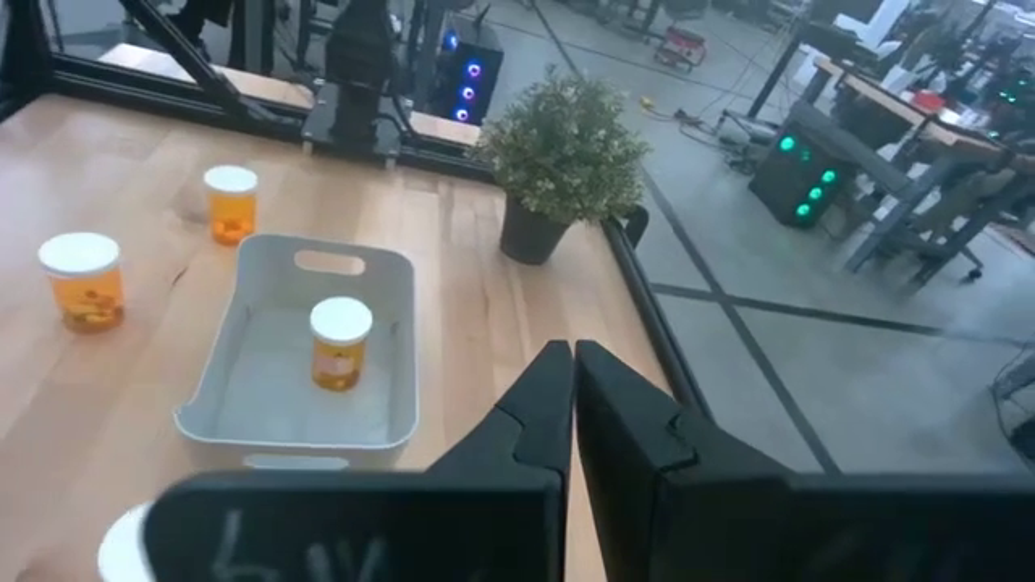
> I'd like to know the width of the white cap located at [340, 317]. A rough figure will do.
Approx. 4 cm
